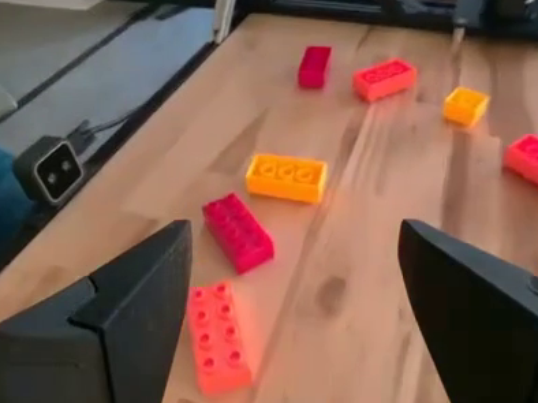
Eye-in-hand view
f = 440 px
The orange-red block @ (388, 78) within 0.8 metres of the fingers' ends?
Yes
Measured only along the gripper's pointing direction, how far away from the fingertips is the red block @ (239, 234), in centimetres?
20.2 centimetres
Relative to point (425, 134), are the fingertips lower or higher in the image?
Lower
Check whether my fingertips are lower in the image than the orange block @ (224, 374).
No
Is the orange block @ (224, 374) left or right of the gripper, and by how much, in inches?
Left 1.2 inches
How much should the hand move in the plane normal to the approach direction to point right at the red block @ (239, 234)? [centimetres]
Left 2.5 centimetres, down 11.4 centimetres
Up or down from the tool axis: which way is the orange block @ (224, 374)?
Down
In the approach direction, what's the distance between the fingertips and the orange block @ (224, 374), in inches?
4.1 inches
